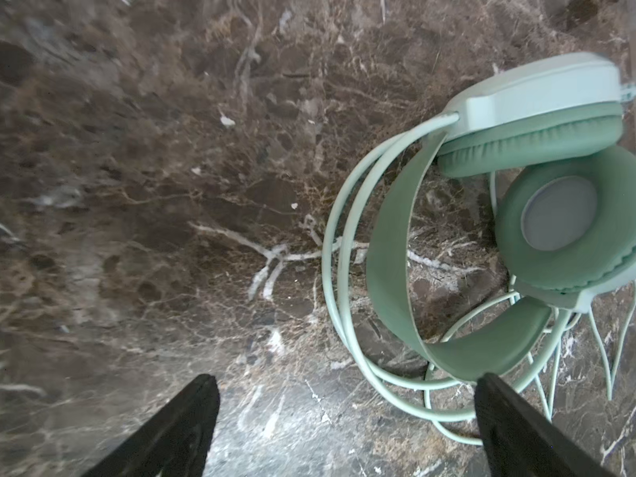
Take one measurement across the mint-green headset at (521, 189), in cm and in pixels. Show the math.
Physical size ≈ 20.5 cm
Edge pixels: (382, 394), (610, 61)
Size in pixels = √((610 − 382)² + (394 − 61)²) = 404 px
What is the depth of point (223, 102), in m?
0.15
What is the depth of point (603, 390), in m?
0.32
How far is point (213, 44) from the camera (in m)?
0.15
